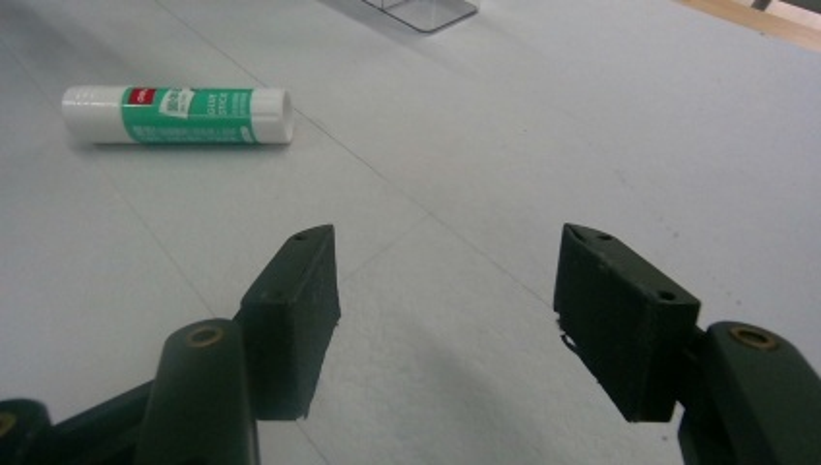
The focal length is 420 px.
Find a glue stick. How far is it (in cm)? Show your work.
Location: (113, 113)
Edge pixels: (177, 88), (177, 142)
Span in pixels = 142 − 88 = 54 px
True span ≈ 2.4 cm
Distance = focal length × true span ÷ span in pixels = 420 × 2.4 ÷ 54 = 18.7 cm
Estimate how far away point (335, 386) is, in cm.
13.7
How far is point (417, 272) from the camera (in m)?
0.165
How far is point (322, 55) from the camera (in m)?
0.257
